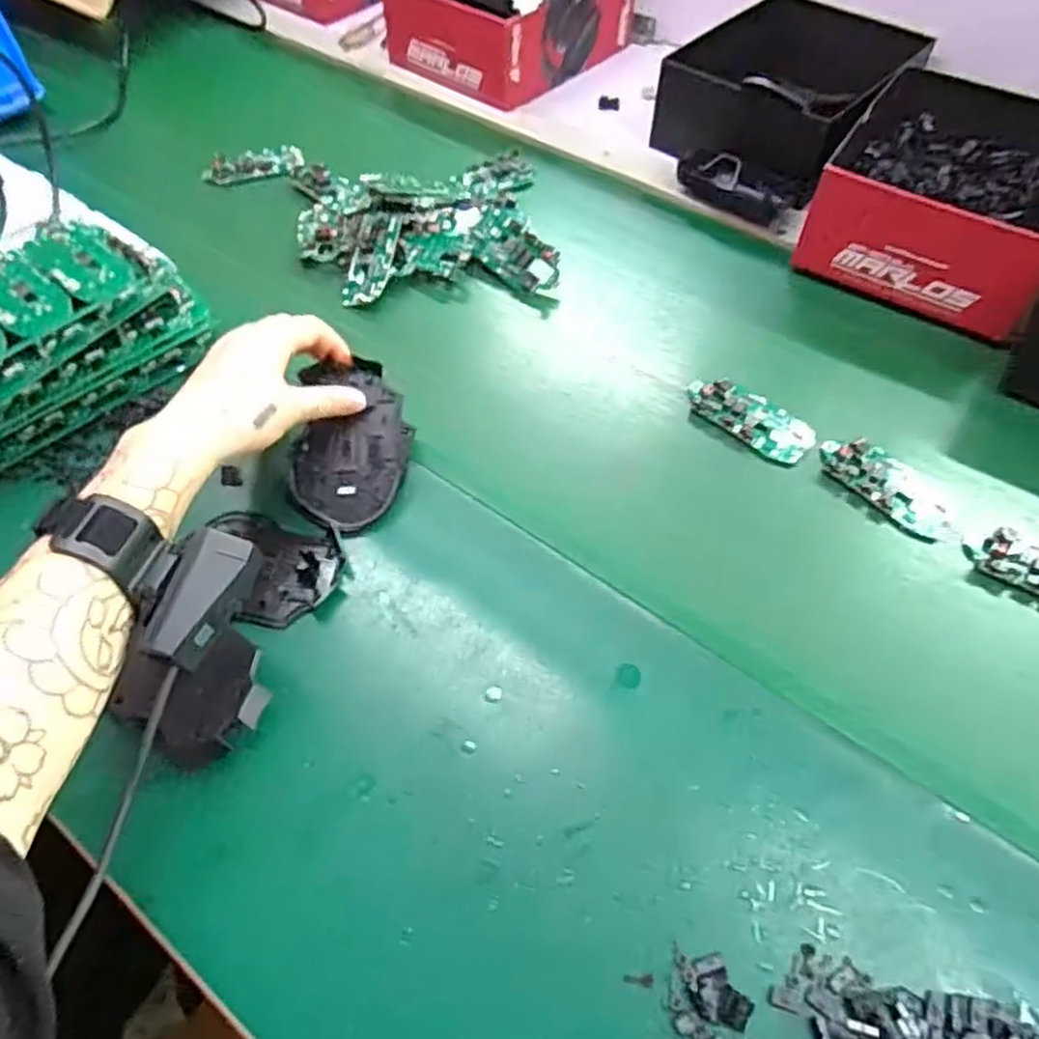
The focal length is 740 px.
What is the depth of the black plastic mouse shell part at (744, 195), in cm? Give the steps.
Opposite edges: (678, 159), (788, 211)
True size ≈ 11.6 cm
Apparent size = √((788 − 678)² + (211 − 159)²) = 122 px
Distance = focal length × true size / apparent size = 740 × 11.6 / 122 = 70.4 cm
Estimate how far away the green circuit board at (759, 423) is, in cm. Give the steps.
Opposite edges: (691, 384), (807, 453)
True size ≈ 10.2 cm
Apparent size = √((807 − 691)² + (453 − 384)²) = 135 px
Distance = focal length × true size / apparent size = 740 × 10.2 / 135 = 55.9 cm
